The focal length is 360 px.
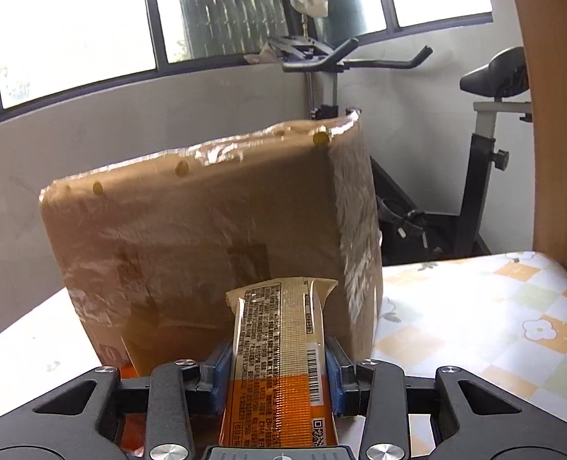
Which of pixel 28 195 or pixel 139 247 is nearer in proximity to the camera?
pixel 139 247

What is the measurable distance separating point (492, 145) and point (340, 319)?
0.823m

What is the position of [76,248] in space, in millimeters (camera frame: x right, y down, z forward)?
(-192, 14, 304)

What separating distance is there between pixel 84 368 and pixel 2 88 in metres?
1.316

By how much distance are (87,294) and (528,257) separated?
0.589 meters

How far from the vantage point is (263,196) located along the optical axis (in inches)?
8.88

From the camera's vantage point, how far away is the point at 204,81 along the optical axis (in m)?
1.388

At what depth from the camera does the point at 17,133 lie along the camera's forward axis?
1.001 metres

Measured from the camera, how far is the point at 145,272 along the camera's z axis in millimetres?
281

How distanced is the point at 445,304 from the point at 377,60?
113.2 centimetres

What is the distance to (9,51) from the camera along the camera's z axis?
104.1cm

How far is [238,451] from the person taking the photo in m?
0.057

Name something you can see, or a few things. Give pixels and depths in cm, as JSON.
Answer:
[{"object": "orange wafer pack", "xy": [278, 359], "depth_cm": 11.3}]

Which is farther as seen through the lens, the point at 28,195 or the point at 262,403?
the point at 28,195

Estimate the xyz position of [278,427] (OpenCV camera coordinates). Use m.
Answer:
(-0.001, 0.055, 0.092)

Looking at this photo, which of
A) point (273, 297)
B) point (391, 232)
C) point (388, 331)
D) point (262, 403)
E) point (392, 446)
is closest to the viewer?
point (392, 446)

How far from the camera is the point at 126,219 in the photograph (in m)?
0.268

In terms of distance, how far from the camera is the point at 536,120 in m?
0.452
